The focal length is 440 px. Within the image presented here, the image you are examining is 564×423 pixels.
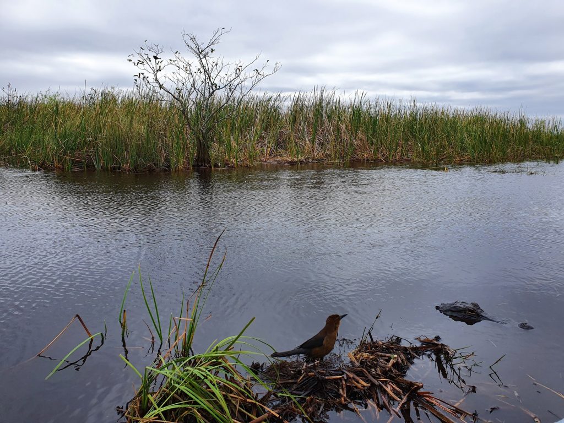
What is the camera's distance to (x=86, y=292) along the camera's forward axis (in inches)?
116

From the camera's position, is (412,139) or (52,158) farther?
(412,139)

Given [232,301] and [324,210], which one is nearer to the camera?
[232,301]

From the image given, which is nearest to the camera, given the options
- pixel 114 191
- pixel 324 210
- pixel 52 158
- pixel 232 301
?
pixel 232 301

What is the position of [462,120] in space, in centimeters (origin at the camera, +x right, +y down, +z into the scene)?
(584, -295, 1437)

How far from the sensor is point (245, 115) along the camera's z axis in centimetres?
1166

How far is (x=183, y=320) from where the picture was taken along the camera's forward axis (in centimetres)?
246

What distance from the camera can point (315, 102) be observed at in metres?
12.9

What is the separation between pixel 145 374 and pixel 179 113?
9040 mm

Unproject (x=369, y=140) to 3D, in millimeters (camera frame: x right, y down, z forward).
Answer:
(2394, -1956, 12172)

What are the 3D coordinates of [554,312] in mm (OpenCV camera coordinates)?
(1650, 608, 2684)

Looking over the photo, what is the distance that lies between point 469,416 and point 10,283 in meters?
2.97

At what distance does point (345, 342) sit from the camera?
230cm

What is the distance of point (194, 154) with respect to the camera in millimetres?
9562

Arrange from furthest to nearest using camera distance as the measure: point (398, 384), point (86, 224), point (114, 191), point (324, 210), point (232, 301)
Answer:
1. point (114, 191)
2. point (324, 210)
3. point (86, 224)
4. point (232, 301)
5. point (398, 384)

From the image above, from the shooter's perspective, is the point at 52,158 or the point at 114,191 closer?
the point at 114,191

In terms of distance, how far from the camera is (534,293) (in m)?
2.96

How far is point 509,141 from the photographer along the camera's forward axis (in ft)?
43.2

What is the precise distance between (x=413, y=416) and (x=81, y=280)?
2398mm

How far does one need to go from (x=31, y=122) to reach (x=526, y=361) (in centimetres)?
1253

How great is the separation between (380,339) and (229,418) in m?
1.02

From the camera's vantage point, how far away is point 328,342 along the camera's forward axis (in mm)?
2051

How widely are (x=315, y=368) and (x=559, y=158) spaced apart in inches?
560
